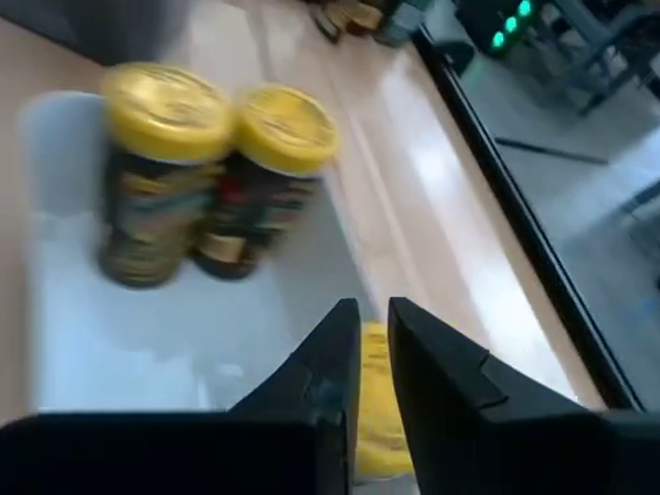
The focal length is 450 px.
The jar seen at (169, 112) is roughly 4.5 cm across.
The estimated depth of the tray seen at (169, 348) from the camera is 23.5 cm.
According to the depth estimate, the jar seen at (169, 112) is 17.2 cm from the camera.
